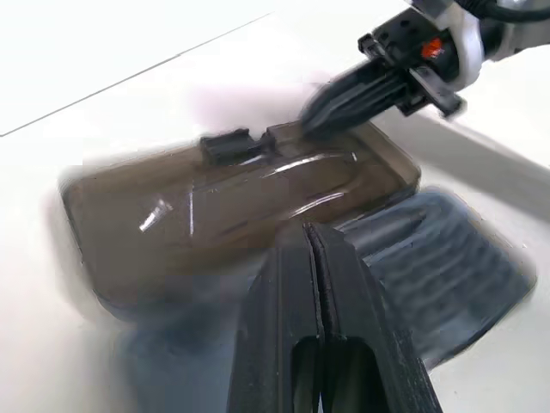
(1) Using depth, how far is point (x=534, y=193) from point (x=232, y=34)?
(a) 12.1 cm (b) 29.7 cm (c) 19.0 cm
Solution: b
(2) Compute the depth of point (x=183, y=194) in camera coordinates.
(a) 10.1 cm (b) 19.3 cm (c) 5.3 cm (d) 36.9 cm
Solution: b
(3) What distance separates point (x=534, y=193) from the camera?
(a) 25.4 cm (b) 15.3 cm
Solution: a
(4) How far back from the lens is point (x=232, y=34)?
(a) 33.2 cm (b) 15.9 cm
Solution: a
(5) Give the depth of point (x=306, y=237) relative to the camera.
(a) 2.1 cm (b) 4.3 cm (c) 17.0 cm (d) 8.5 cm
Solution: d
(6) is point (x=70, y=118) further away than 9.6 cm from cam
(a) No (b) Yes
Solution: b
